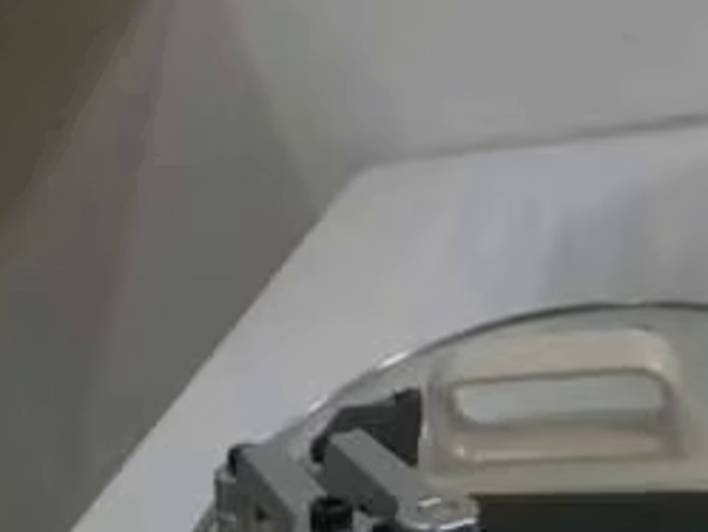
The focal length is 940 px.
When you look at this picture and think about how far things are from the camera, which would you say is nearer, the surface at (251,163) or the surface at (251,371)? Answer in a sentence.
Between the surface at (251,163) and the surface at (251,371), the one that comes first in depth is the surface at (251,371).
What's the as-the-crow-flies distance from the surface at (251,163) to the surface at (629,240)? Answer in a sentence.
The actual distance between the surface at (251,163) and the surface at (629,240) is close to 37.4 cm.
Depth estimate for the surface at (629,240), please. Answer in a sentence.
The surface at (629,240) has a depth from the camera of 52.1 cm.
Compute the depth of the surface at (524,203) in camera coordinates. Answer in a sentence.
The image puts the surface at (524,203) at a depth of 61.0 cm.
Could you estimate how far the surface at (527,112) is from the camera? Tell me briefly.
The surface at (527,112) sits 70.6 cm from the camera.
From where this photo was taken, how far away is the surface at (245,394)? Answer in a sentence.
In this image, the depth of the surface at (245,394) is roughly 47.8 cm.
Estimate depth: the surface at (260,98). Answer in a sentence.
The range from the camera to the surface at (260,98) is 77.4 cm.
what's the real distance the surface at (260,98) to the surface at (251,371)
Answer in a sentence.
The surface at (251,371) lies at a distance from the surface at (260,98) of about 33.3 cm.
